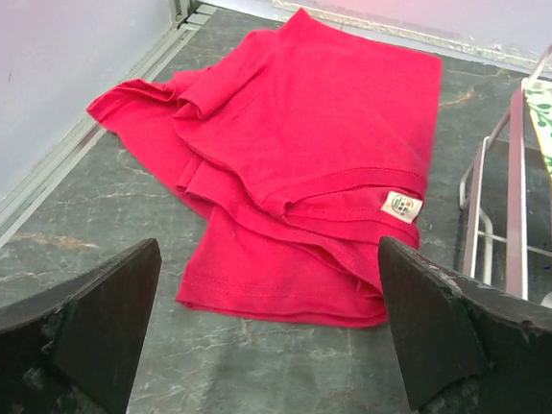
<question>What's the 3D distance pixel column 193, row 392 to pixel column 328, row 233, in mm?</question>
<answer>Looks like 141 millimetres.</answer>
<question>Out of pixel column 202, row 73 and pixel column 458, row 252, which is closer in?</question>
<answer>Pixel column 458, row 252 is nearer.</answer>
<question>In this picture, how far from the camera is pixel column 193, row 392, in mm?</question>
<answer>Approximately 232 millimetres.</answer>
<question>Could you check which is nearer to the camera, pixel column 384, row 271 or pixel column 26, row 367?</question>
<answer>It looks like pixel column 26, row 367 is nearer.</answer>
